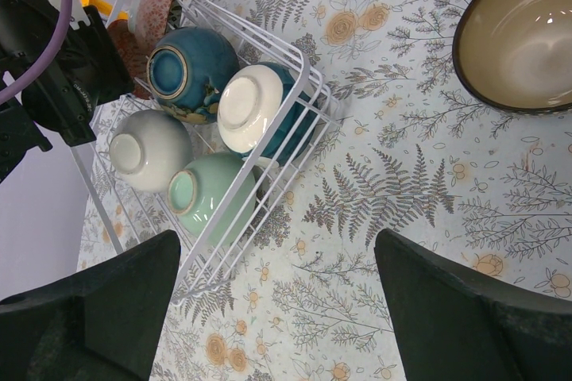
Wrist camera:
**Question:** How far forward of the tool tip is the dish rack seen at x=209, y=262, along the tool axis? Round it.
**Answer:** 15 centimetres

**Question:** How far ahead, along the approach direction, is the pale green bowl seen at x=202, y=182 from the gripper fingers? Round it.
**Answer:** 17 centimetres

**Question:** Which side would I find the brown bowl seen at x=531, y=44 on relative to my fingers, left or right?
**Answer:** right

**Question:** Need the left-right offset of the pale green bowl seen at x=202, y=182 wrt the fingertips. Round it.
**Answer:** left: 8 centimetres

**Question:** Report the distance the brown bowl seen at x=531, y=44 lies ahead of the fingertips along the gripper's heading. Round it.
**Answer:** 18 centimetres

**Question:** For the dish rack seen at x=209, y=262, what's the left/right correction for the gripper? Round it.
**Answer:** left: 10 centimetres

